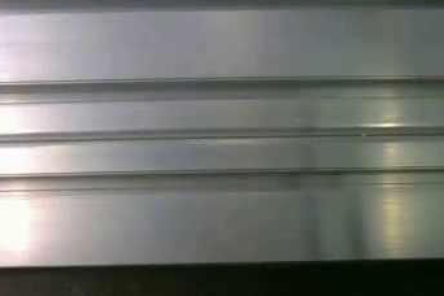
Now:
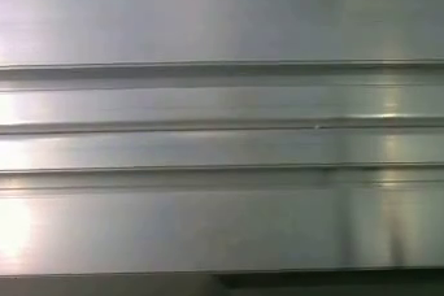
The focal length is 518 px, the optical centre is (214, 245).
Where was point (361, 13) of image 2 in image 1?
[401, 34]
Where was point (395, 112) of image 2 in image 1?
[429, 121]
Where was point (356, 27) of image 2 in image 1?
[396, 46]
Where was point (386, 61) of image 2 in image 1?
[423, 76]
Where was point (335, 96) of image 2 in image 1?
[376, 107]
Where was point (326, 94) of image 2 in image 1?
[368, 105]
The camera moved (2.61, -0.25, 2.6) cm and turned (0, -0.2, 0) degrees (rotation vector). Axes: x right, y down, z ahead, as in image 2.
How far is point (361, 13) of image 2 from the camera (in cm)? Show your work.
In image 1: (401, 34)
Lens distortion: small
Without the rotation = (401, 34) rotated by (0, 0.2, 0) degrees = (403, 34)
Parallax in x = 403 − 361 = 42 px
Pixels from centre = 403 − 214 = 189 px
Depth = (focal length × move right − pixels from centre × move ahead) / parallax = (518 × 2.61 − 189 × 2.6) / 42 = (1351.98 − 491.4) / 42 = 860.58 / 42 = 20.5 cm
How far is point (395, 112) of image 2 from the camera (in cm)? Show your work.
In image 1: (429, 121)
Lens distortion: small
Without the rotation = (429, 121) rotated by (0, 0.2, 0) degrees = (431, 121)
Parallax in x = 431 − 395 = 36 px
Pixels from centre = 431 − 214 = 217 px
Depth = (focal length × move right − pixels from centre × move ahead) / parallax = (518 × 2.61 − 217 × 2.6) / 36 = (1351.98 − 564.2) / 36 = 787.78 / 36 = 21.9 cm
